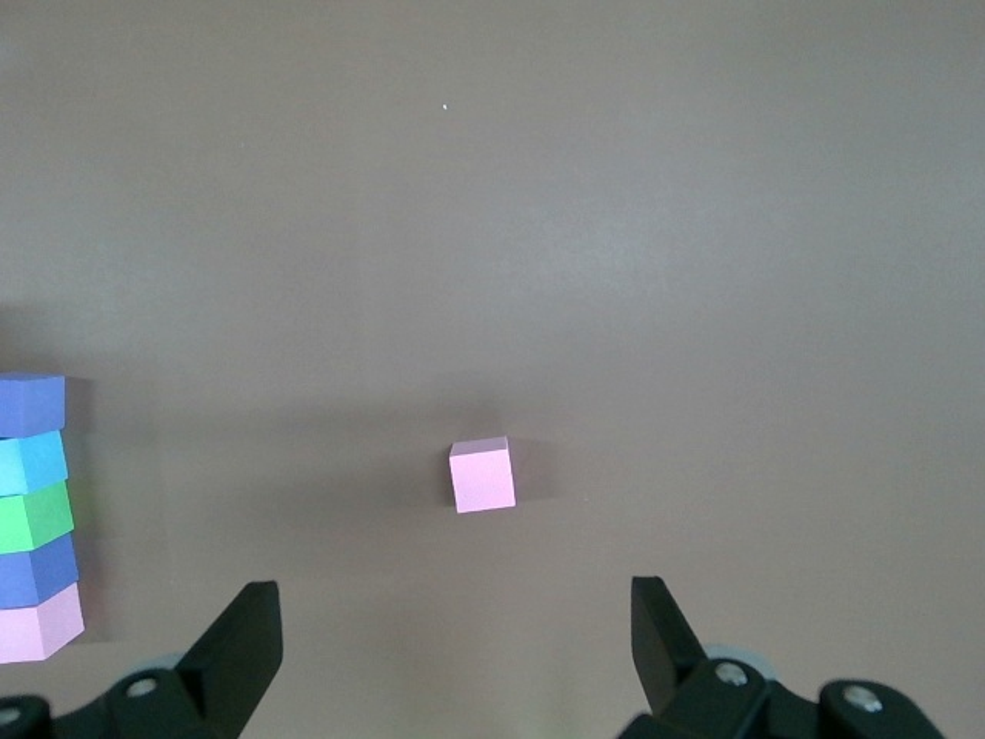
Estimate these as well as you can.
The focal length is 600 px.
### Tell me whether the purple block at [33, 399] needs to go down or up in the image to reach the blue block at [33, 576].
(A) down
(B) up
A

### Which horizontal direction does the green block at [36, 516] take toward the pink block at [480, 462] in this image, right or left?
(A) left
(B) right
B

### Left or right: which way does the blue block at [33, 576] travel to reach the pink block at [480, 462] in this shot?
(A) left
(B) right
B

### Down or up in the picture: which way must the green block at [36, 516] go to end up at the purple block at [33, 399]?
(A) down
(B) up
B

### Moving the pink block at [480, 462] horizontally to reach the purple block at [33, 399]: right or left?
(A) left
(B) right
A

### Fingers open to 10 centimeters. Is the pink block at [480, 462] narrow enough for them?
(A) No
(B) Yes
B

